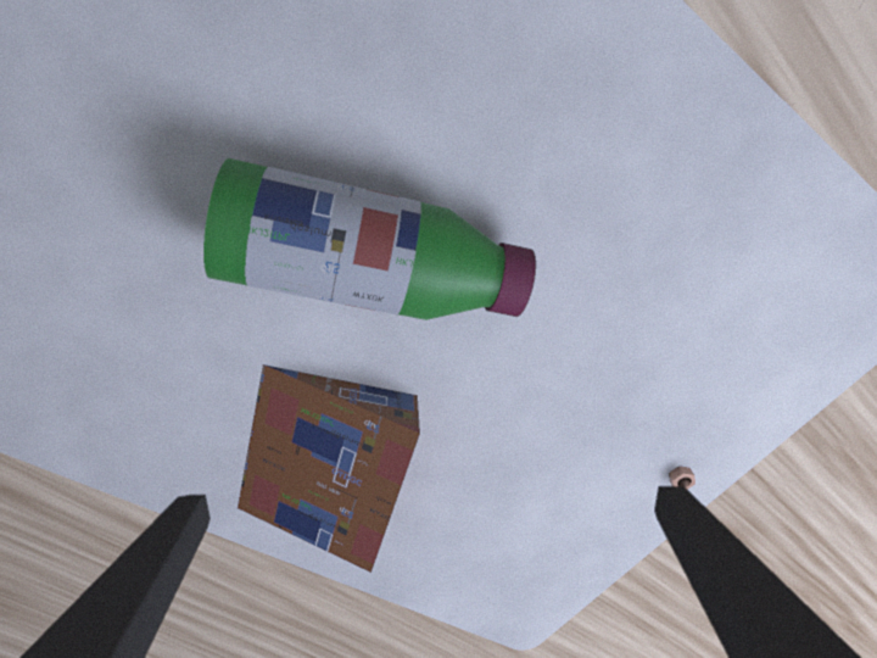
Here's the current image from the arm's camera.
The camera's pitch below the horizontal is 60°.
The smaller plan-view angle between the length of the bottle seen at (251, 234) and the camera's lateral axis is 14°.
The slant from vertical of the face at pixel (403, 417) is 0°.
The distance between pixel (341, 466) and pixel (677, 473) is 19.4 cm.
